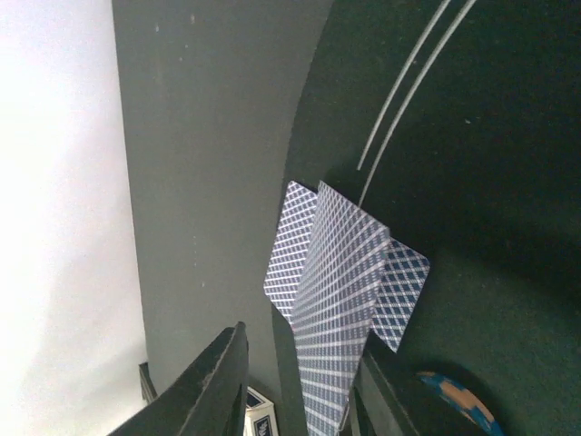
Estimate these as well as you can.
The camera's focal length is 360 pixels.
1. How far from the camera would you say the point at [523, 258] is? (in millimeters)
91
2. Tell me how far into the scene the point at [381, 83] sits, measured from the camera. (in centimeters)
11.9
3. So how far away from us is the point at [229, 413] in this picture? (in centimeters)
8.3
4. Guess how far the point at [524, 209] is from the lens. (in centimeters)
8.9
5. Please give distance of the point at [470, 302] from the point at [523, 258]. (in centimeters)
2.1
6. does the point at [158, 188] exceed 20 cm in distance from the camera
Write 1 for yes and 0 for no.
1
